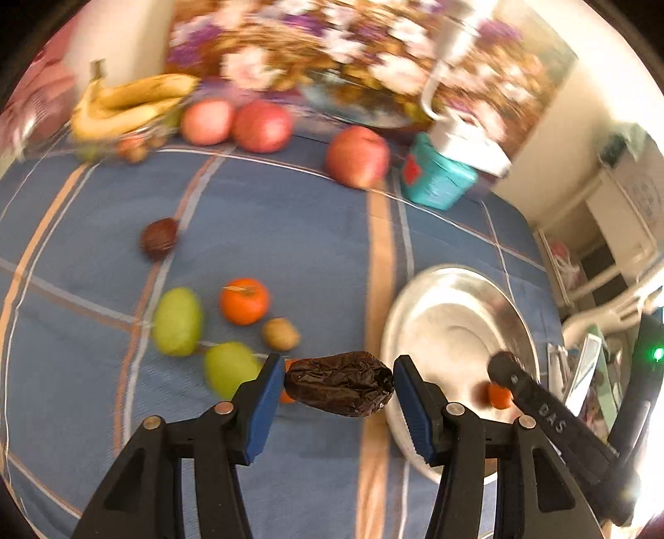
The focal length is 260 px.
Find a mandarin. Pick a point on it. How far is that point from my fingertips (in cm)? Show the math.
Where the fingertips would meet: pixel (335, 357), depth: about 13.1 cm
Mandarin: pixel (244, 301), depth: about 17.2 cm
Forward = object depth - fingertip depth = 17.2 - 13.1 = 4.1 cm
Right of the fingertips: about -6.4 cm
Down from the fingertips: about -2.8 cm
Total distance = sqrt(forward^2 + right^2 + down^2) = sqrt(4.1^2 + (-6.4)^2 + (-2.8)^2) = 8.1 cm
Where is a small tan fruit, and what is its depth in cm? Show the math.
Pixel: (281, 334)
Edges: (270, 319), (290, 350)
Size in pixels = sqrt((290 - 270)^2 + (350 - 319)^2) = 37 px
Real size: about 2.7 cm
Depth = focal length * real size / size in pixels = 260 * 2.7 / 37 = 19.0 cm
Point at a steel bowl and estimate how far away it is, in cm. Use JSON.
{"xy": [452, 315], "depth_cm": 25.8}
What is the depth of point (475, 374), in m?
0.238
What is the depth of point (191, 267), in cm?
19.4
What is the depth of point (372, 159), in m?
0.255
